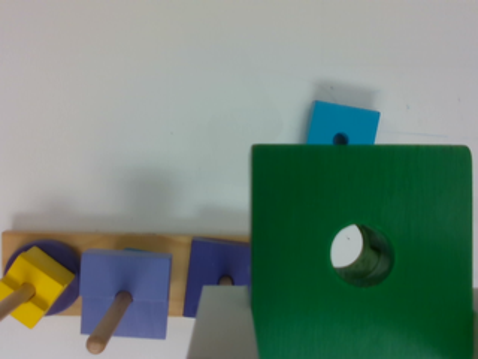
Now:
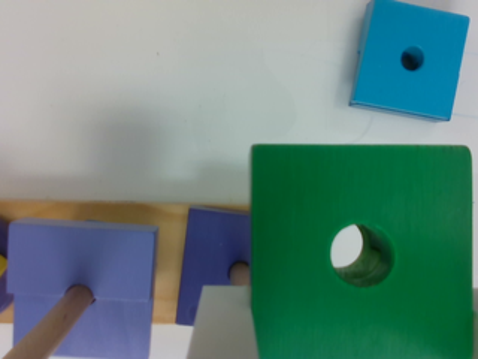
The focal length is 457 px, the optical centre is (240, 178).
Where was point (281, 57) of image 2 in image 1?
[255, 135]
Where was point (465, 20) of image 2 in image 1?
[377, 114]
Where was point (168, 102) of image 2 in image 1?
[178, 165]
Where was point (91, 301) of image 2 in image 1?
[131, 301]
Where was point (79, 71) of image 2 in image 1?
[119, 145]
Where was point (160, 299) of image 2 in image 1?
[172, 300]
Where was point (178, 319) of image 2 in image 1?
[184, 313]
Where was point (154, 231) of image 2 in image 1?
[170, 257]
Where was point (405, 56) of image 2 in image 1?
[336, 137]
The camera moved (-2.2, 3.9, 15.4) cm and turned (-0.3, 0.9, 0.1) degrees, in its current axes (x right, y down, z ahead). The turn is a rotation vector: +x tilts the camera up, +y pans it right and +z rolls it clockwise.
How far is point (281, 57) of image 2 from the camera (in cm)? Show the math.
Same point in image 1: (255, 135)
Lens distortion: small
Without the rotation = (255, 135) rotated by (0.3, -0.9, -0.1) degrees = (248, 133)
Shift in y = 133 - 57 = 76 px
Pixels from centre = 133 - 178 = -45 px
Depth = (focal length · move down - pixels from centre · move ahead) / shift = (457 · 3.9 - (-45) · 15.4) / 76 = (1782.3 - (-693)) / 76 = 2475.3 / 76 = 32.6 cm
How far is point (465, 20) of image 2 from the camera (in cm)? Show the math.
Same point in image 1: (377, 114)
Lens distortion: small
Without the rotation = (377, 114) rotated by (0.3, -0.9, -0.1) degrees = (369, 112)
Shift in x = 369 - 465 = -96 px
Pixels from centre = 369 - 240 = 129 px
Depth = (focal length · move right - pixels from centre · move ahead) / shift = (457 · (-2.2) - 129 · 15.4) / (-96) = (-1005.4 - 1986.6) / (-96) = -2992 / (-96) = 31.2 cm
